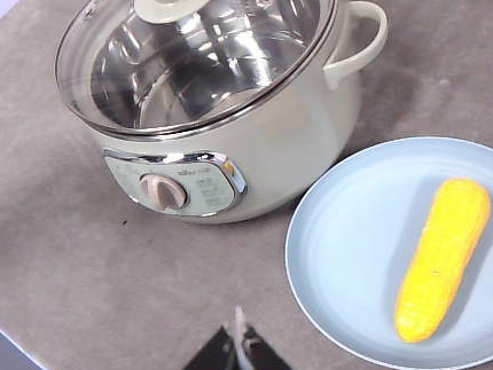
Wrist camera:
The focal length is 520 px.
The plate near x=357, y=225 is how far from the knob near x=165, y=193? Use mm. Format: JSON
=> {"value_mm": 160}
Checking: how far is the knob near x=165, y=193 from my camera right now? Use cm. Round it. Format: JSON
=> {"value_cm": 40}
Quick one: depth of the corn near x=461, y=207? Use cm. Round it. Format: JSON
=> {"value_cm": 37}
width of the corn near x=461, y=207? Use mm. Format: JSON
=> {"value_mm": 34}
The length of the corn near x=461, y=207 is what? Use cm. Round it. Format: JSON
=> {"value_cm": 13}
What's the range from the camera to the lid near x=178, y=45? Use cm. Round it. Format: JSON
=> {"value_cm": 49}
